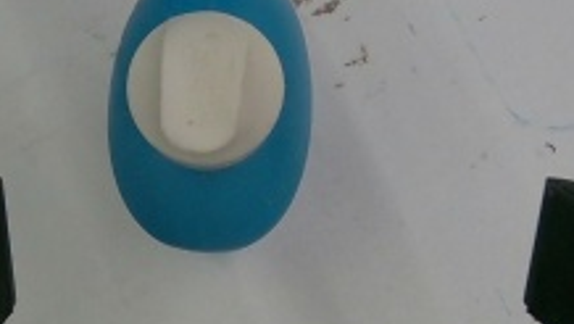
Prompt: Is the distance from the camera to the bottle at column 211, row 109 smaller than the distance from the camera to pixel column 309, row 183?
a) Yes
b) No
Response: a)

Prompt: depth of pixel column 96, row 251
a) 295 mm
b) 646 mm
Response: a)

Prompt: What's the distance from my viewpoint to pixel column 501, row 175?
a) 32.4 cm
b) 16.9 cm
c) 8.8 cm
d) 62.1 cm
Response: a)

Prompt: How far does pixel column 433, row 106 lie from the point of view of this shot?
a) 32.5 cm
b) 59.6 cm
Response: a)

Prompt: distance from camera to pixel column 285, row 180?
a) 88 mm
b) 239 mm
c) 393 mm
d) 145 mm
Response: d)

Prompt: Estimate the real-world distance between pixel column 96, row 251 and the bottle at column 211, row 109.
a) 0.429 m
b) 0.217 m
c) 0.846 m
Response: b)

